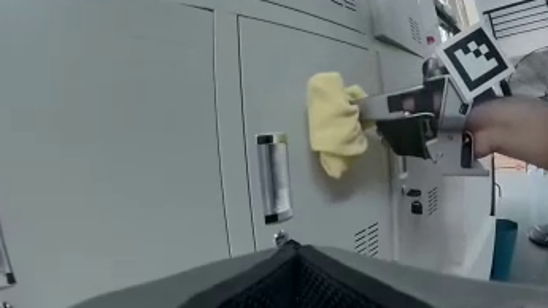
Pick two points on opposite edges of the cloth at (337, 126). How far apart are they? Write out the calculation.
Actual size: about 12.8 cm
Opposite edges: (335, 73), (339, 177)
Size in pixels = sqrt((339 - 335)^2 + (177 - 73)^2) = 104 px
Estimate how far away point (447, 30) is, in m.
3.169
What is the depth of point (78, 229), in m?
0.156
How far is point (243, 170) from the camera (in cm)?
26.2
